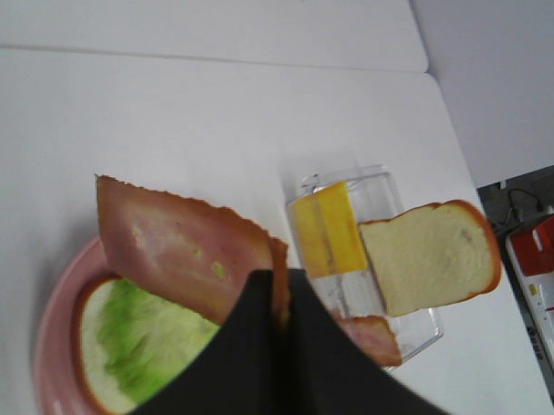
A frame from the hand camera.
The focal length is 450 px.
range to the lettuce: 33 cm
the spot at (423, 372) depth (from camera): 54 cm
